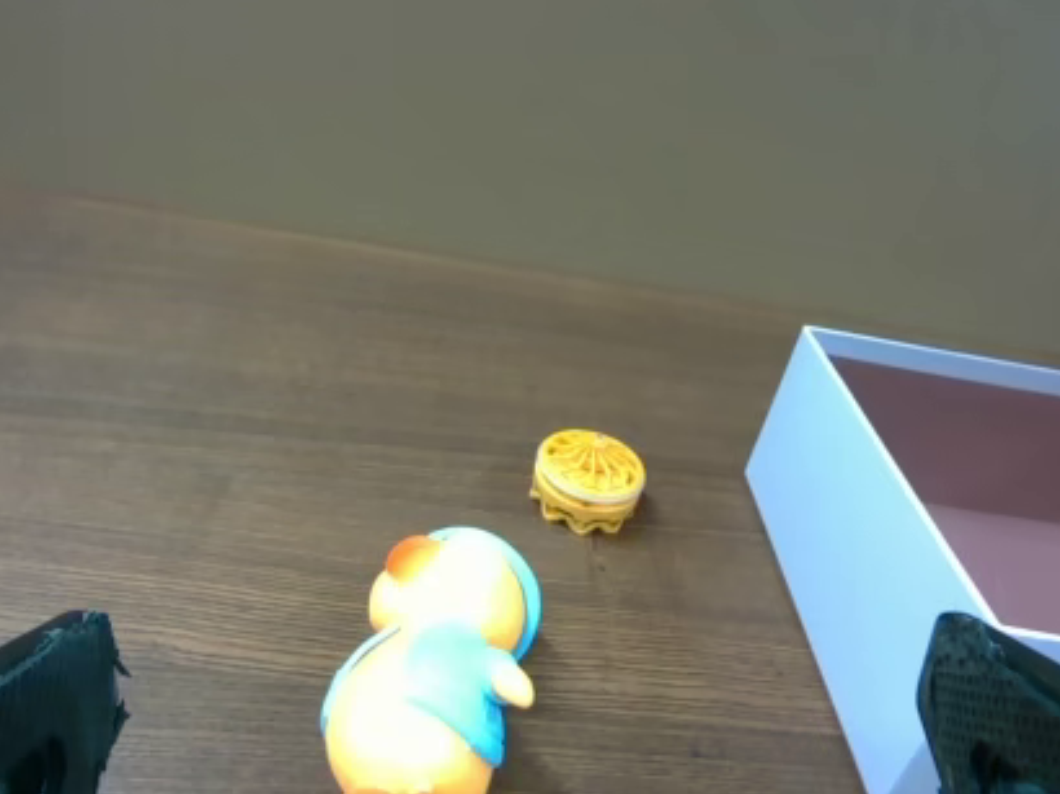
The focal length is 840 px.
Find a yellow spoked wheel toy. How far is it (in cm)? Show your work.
Position in the image: (588, 469)
Opposite edges: (535, 455), (634, 505)
Span in the image = sqrt((634 - 535)**2 + (505 - 455)**2) = 111 px
Physical span ~ 5.0 cm
Depth = focal length * physical span / span in the image = 840 * 5.0 / 111 = 37.8 cm
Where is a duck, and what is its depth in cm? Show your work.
Position in the image: (422, 689)
Opposite edges: (339, 670), (527, 679)
Span in the image = sqrt((527 - 339)**2 + (679 - 670)**2) = 188 px
Physical span ~ 5.7 cm
Depth = focal length * physical span / span in the image = 840 * 5.7 / 188 = 25.5 cm
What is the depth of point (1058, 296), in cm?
65.8
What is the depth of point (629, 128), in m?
0.58
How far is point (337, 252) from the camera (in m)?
0.59
